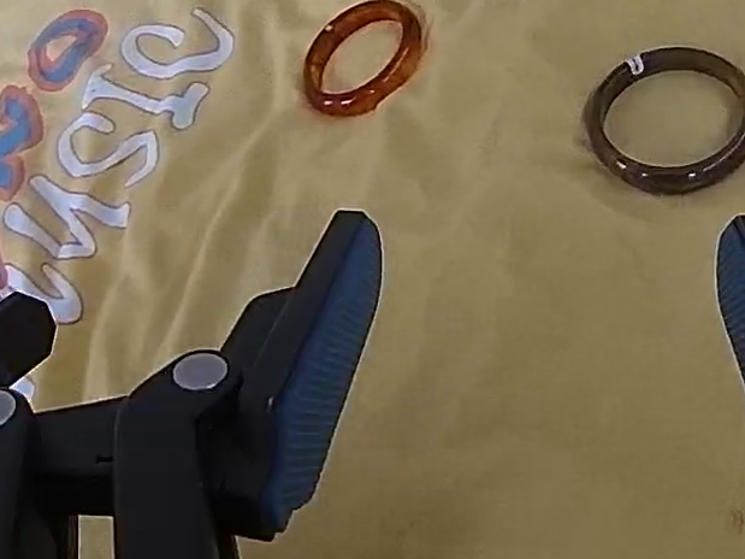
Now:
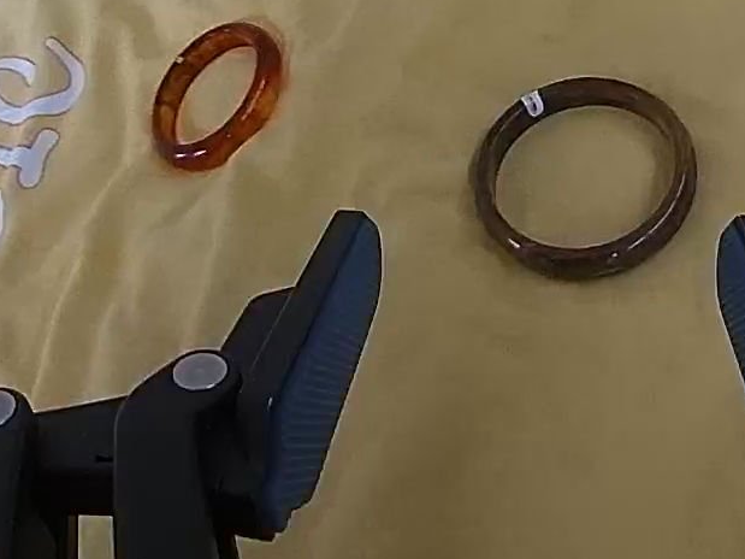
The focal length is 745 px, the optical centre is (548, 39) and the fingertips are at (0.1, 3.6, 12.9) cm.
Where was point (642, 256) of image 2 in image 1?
[717, 176]
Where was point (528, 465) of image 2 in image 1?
[625, 327]
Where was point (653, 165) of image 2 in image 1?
[727, 112]
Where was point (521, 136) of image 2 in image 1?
[626, 88]
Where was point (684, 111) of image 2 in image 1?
out of view
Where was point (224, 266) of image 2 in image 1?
[376, 188]
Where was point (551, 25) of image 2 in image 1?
[649, 9]
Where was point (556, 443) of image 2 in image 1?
[648, 310]
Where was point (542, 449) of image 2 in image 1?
[636, 315]
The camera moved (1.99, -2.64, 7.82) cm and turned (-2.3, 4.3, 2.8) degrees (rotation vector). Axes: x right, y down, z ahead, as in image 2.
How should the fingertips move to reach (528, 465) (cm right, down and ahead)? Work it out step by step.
In image 1: (625, 327)
Lens distortion: too large to triangulate
Depth by eye ~ 18.5 cm
Right of the camera ~ -0.6 cm
Down from the camera ~ 12.0 cm
From the fingertips = (right, down, depth) - fingertips = (-0.6, 12.0, 18.5) - (0.1, 3.6, 12.9) = (-0.7, 8.4, 5.6) cm
Would closing now pinch that exact spot? no
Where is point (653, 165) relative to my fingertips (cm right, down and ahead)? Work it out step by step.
In image 1: (727, 112)
Lens distortion: small
Without the rotation = (727, 112) rotated by (2.3, -4.3, -2.8) degrees = (671, 74)
Parallax in y = 74 - 165 = -91 px
Pixels from centre = 74 - 39 = 35 px
Depth = (focal length * move down - pixels from centre * move ahead) / parallax = (745 * (-2.64) - 35 * 7.82) / (-91) = (-1966.8 - 273.7) / (-91) = -2240.5 / (-91) = 24.6 cm
Right of the camera = (x - centre x) * depth / focal length = (653 - 548) * 24.6 / 745 = 3.5 cm
Down from the camera = (y - centre y) * depth / focal length = (165 - 39) * 24.6 / 745 = 4.2 cm
From the fingertips = (right, down, depth) - fingertips = (3.5, 4.2, 24.6) - (0.1, 3.6, 12.9) = (3.4, 0.6, 11.7) cm
Would closing now pinch that exact spot? no
